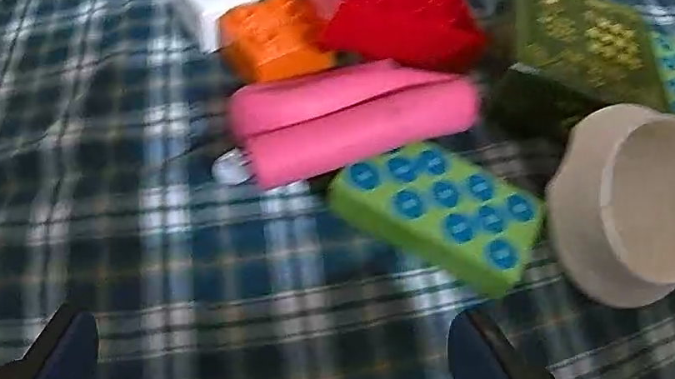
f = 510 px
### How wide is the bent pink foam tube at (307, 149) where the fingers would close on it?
approx. 1.5cm

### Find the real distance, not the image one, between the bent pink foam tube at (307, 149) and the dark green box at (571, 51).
approx. 10.1cm

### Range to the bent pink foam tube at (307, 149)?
approx. 14.0cm

